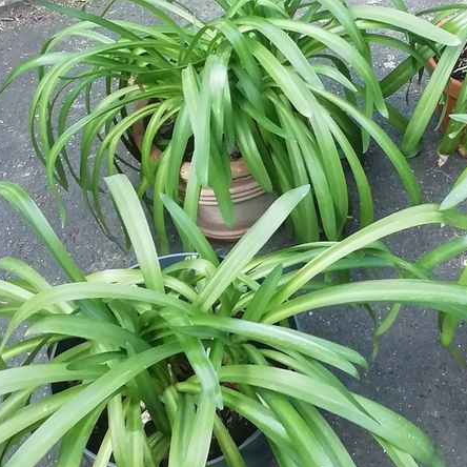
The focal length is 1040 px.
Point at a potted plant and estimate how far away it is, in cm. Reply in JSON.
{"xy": [225, 86], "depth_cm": 175.3}
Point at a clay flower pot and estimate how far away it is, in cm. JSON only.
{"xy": [208, 202], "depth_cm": 201.4}
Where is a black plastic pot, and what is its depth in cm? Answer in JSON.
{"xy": [248, 447], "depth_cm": 165.5}
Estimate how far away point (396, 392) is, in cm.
194.3
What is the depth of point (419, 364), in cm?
198.2
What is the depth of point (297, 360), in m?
1.532
